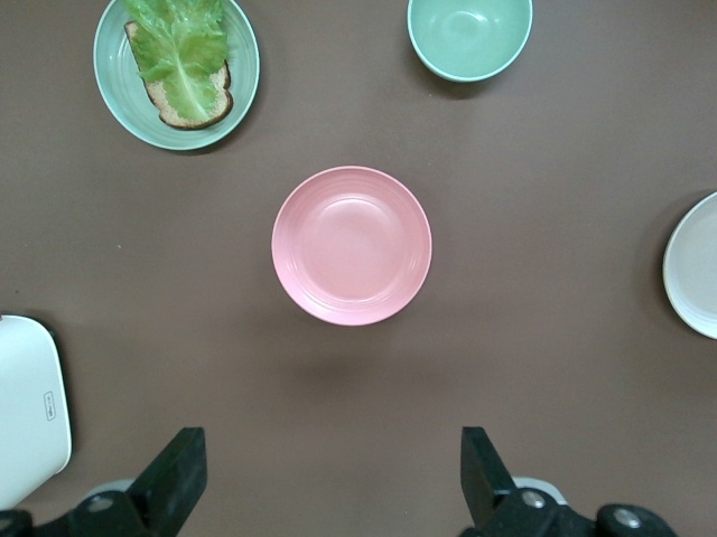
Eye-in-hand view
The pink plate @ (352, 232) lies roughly 41.0 centimetres from the fingertips.
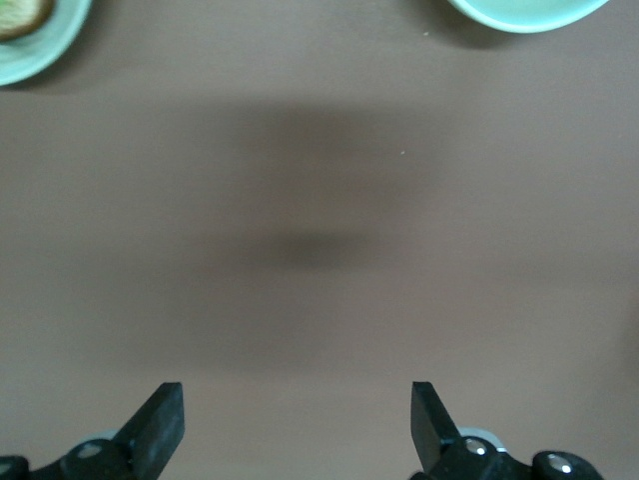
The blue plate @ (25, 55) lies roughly 28.1 centimetres from the fingertips.
